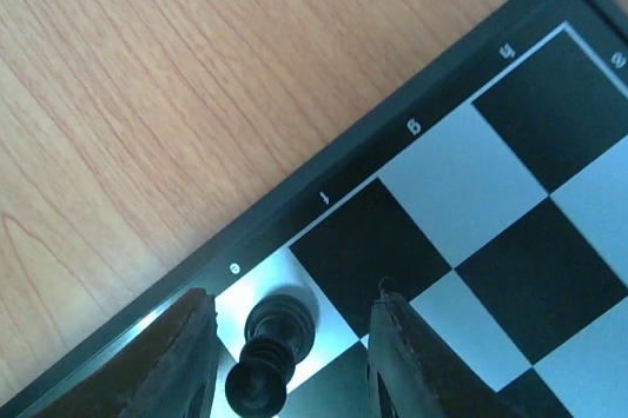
the board at [498, 192] distance along gripper axis = 0.035 m.
up-down alignment to the board at [498, 192], tool frame = 0.010 m up.
the black pawn at [279, 357] side-to-side offset = 0.003 m to the left.
left or right the board at [498, 192] = Right.
